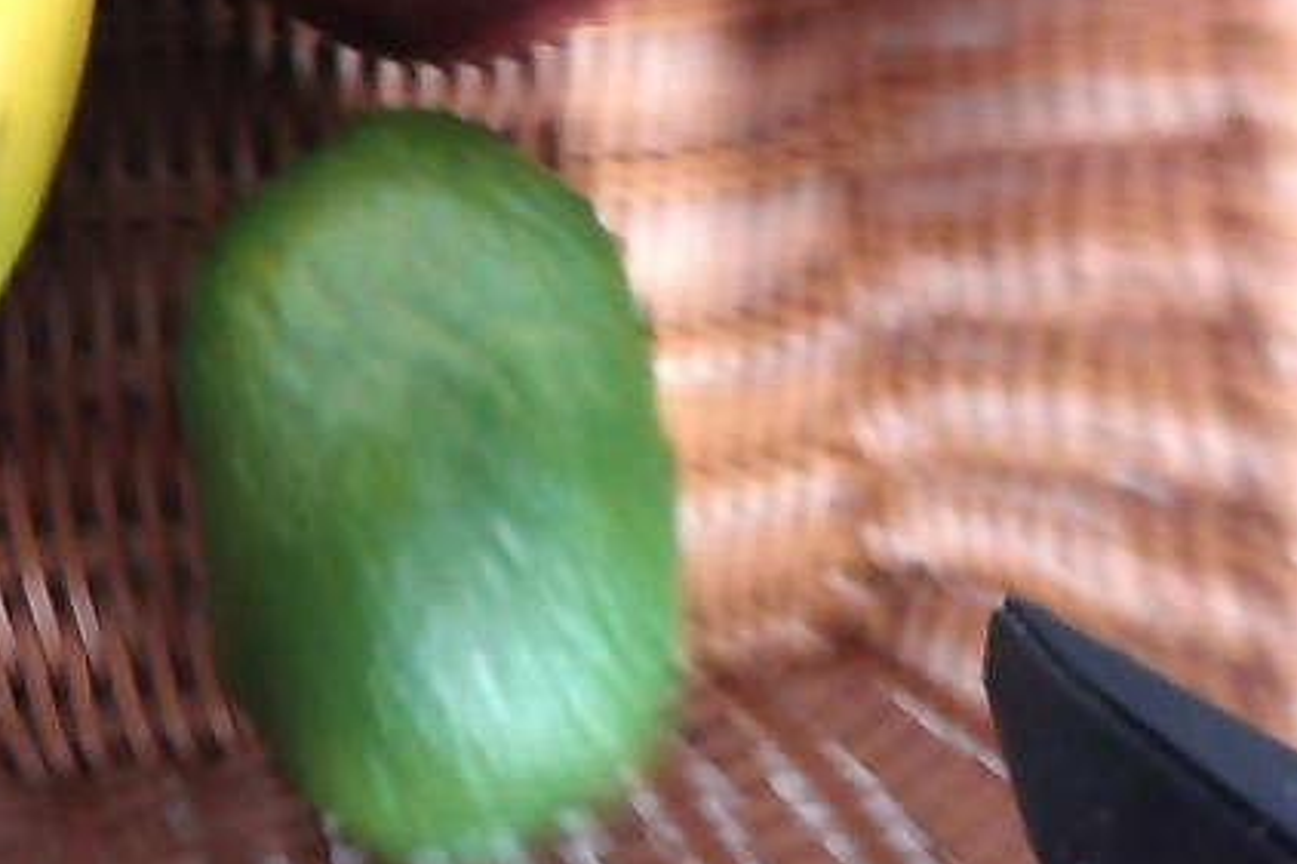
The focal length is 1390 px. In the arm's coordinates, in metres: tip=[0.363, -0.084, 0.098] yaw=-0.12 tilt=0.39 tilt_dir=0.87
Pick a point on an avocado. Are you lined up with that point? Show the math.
Avocado: at (416, 370)
Going straight down, the gripper lands at: (469, 616)
Error right in the picture ≈ -0.005 m
Error up in the picture ≈ 0.024 m
Picture right, in the arm's axes = (cos(yaw), sin(yaw)) = (cos(-0.12), sin(-0.12)) = (0.993, -0.120)
Picture up, in the arm's axes = (-sin(yaw), cos(yaw)) = (0.120, 0.993)
Move = error right * picture right + error up * picture up = -0.005 * (0.993, -0.120) + 0.024 * (0.120, 0.993) = (-0.002, 0.024) m
Goal = tip + move = (0.363, -0.084) + (-0.002, 0.024) = (0.361, -0.060) m
Length of the move = sqrt((-0.002)^2 + 0.024^2) = 0.024 m
Lined up (within 0.02 m)? 0.024 >= 0.02, so no
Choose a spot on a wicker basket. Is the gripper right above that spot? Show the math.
Wicker basket: at (969, 142)
Going straight down, the gripper lands at: (469, 616)
Error right in the picture ≈ 0.073 m
Error up in the picture ≈ 0.049 m
Picture right, in the arm's axes = (cos(yaw), sin(yaw)) = (cos(-0.12), sin(-0.12)) = (0.993, -0.120)
Picture up, in the arm's axes = (-sin(yaw), cos(yaw)) = (0.120, 0.993)
Move = error right * picture right + error up * picture up = 0.073 * (0.993, -0.120) + 0.049 * (0.120, 0.993) = (0.078, 0.040) m
Goal = tip + move = (0.363, -0.084) + (0.078, 0.040) = (0.441, -0.044) m
Length of the move = sqrt(0.078^2 + 0.040^2) = 0.088 m
Lined up (within 0.02 m)? 0.088 >= 0.02, so no
